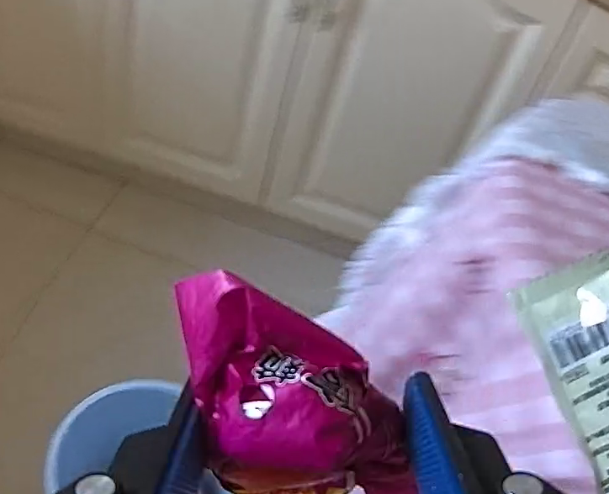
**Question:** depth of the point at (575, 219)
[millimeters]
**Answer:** The point at (575, 219) sits about 277 mm away.

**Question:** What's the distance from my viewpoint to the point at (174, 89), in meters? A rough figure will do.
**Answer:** About 0.97 m.

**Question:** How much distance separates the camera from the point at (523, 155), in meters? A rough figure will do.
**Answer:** That's 0.31 m.

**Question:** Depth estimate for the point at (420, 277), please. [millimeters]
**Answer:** 307 mm, roughly.

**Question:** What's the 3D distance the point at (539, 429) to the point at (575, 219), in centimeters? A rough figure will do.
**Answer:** Close to 14 cm.

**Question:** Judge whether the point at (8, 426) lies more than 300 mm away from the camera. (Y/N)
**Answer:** Y

